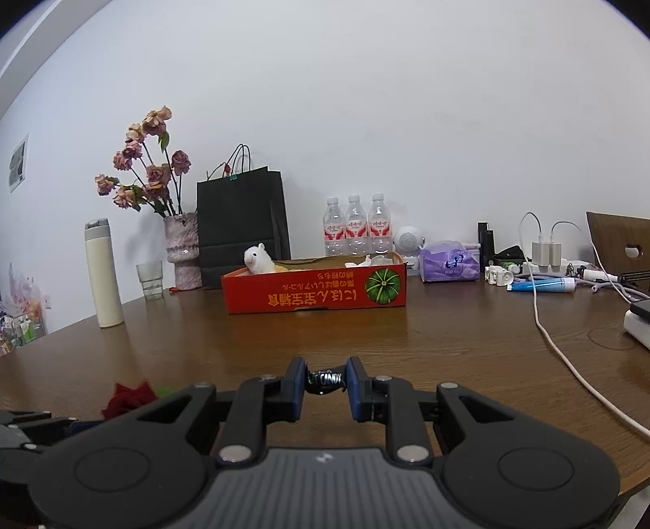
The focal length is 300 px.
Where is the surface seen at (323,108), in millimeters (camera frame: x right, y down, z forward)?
(-6, -546, 778)

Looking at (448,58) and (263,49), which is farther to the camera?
(263,49)

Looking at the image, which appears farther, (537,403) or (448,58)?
(448,58)

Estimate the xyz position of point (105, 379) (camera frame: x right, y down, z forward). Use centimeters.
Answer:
(-26.7, 10.4, 28.5)

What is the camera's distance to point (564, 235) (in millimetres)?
713

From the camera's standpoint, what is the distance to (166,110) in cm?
59.9

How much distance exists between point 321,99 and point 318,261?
50.6 cm

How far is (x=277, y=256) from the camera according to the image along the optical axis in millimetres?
790

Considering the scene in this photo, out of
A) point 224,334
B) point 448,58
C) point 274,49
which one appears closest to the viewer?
point 224,334

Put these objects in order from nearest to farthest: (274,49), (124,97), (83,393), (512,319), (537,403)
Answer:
(537,403) → (83,393) → (512,319) → (274,49) → (124,97)

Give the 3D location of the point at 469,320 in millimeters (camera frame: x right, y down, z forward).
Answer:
(200, 38, 385)

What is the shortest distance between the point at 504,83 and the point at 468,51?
151mm

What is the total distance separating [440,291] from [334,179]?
0.456 metres

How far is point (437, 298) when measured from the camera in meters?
0.523

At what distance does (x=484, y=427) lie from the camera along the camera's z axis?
0.060 m

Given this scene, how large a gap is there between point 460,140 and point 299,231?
0.552 meters

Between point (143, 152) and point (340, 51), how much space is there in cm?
78.4

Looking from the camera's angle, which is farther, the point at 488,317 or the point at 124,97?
the point at 124,97

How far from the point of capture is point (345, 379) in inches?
5.09

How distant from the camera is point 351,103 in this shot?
76.0 cm

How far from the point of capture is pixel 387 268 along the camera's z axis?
0.469 meters

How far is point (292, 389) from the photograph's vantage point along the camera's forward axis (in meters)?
0.097

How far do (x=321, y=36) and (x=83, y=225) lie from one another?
4.166ft
